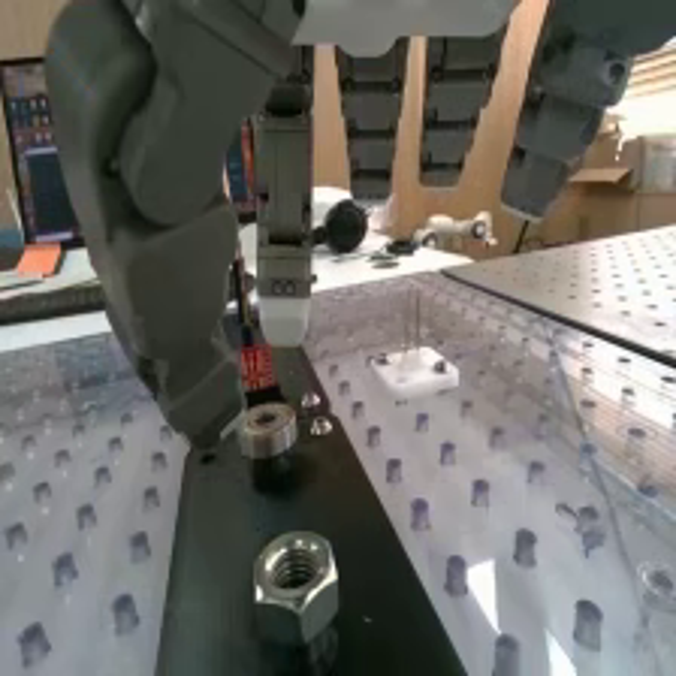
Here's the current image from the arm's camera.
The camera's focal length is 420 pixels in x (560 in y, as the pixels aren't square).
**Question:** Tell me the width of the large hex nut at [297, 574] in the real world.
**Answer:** It measures about 1.8 centimetres.

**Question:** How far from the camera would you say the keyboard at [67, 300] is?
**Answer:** Its depth is about 82.3 centimetres.

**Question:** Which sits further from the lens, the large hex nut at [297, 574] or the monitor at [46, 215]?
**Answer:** That's the monitor.

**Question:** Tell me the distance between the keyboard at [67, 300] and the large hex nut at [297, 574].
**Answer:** 90.7 centimetres

